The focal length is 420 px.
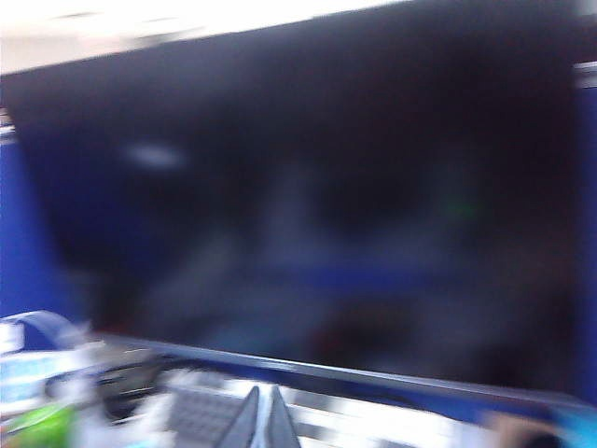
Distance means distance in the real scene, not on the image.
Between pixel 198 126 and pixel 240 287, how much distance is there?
0.585 ft

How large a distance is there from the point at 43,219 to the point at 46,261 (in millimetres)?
297

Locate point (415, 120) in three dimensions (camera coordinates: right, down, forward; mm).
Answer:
(85, -78, 325)

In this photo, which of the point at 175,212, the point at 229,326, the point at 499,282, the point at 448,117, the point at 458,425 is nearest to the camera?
the point at 448,117

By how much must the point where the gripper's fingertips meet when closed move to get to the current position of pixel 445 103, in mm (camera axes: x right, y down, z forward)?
(113, -125, 216)

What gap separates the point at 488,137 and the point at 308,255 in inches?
7.52

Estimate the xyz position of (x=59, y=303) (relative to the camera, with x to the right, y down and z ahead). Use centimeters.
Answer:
(-46.8, 15.5, 81.5)

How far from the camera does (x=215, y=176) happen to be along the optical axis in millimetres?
411

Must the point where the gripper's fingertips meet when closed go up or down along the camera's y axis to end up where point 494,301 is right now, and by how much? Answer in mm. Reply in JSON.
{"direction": "down", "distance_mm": 30}

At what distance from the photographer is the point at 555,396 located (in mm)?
382

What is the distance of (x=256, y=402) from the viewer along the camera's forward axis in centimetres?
8.9

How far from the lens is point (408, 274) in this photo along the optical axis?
387 millimetres

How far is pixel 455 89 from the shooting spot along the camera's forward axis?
306mm

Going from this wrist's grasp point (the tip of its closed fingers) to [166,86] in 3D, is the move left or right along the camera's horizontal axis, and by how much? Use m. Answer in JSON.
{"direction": "left", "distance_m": 0.115}

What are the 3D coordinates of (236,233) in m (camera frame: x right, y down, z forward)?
(-0.069, 0.011, 0.434)

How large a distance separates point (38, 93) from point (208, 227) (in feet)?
0.75

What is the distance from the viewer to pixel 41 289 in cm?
78.2

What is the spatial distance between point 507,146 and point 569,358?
19.9cm

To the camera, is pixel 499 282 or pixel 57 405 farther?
pixel 57 405

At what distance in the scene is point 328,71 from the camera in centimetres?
32.8

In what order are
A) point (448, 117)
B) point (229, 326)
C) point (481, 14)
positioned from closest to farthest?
1. point (481, 14)
2. point (448, 117)
3. point (229, 326)

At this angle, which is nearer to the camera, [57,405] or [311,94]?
[311,94]

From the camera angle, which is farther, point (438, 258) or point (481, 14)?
point (438, 258)

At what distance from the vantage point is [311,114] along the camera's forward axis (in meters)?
0.35

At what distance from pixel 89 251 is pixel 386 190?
0.39m

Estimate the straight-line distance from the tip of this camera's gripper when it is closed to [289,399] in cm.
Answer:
56.2

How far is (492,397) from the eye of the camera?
0.41 meters
